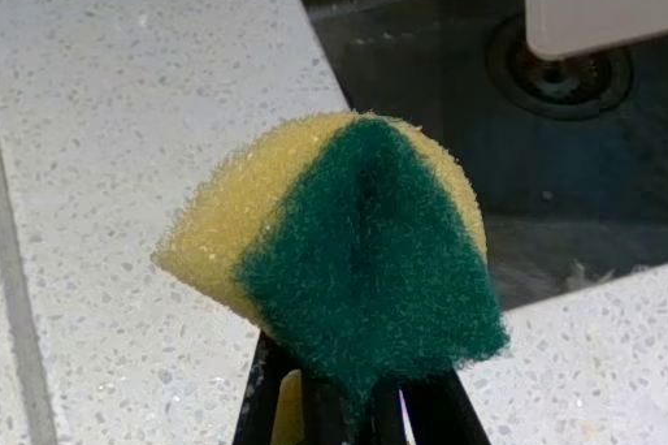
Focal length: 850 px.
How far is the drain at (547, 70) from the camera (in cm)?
68.0
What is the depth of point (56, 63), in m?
0.402
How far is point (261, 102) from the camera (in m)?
0.389
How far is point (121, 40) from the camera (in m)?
0.409
